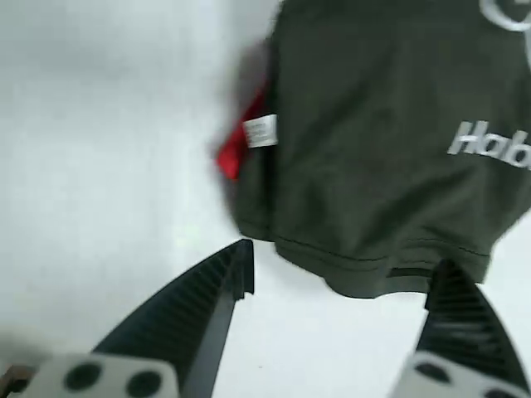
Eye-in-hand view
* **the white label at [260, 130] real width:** 16 mm
